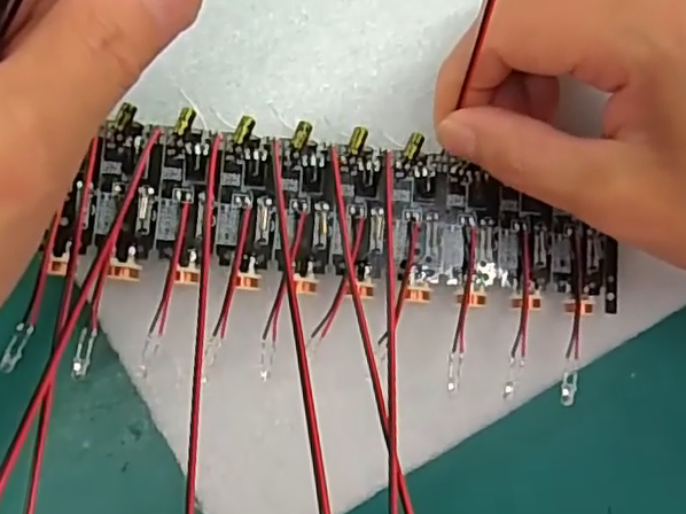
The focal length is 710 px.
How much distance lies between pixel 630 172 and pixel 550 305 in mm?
56

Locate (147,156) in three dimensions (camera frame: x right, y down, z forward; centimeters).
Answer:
(-5.3, -2.7, 19.0)

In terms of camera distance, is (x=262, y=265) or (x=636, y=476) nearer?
(x=262, y=265)

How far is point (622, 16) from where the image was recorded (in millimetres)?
146

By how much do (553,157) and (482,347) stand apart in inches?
2.40

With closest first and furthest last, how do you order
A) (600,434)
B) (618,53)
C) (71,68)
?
1. (71,68)
2. (618,53)
3. (600,434)

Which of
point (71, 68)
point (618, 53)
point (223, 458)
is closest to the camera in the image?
point (71, 68)

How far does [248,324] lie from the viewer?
192 mm

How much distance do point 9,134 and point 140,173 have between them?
8.4 centimetres

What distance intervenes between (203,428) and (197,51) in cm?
10.4

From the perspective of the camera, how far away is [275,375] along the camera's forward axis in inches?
7.60

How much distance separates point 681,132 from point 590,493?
0.12m

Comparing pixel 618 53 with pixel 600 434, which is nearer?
pixel 618 53

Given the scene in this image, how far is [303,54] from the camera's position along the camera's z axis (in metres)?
0.20

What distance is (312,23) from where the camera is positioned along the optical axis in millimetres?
200

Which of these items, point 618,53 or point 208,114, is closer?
point 618,53

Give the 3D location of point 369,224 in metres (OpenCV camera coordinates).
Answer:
(0.007, -0.009, 0.195)

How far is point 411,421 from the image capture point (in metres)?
0.20

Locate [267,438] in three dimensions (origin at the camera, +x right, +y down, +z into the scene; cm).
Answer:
(-2.1, 5.0, 19.3)

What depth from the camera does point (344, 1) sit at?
0.20 metres

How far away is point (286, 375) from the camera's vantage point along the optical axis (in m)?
0.19

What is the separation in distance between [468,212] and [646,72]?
65 mm

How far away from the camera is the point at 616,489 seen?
215 mm
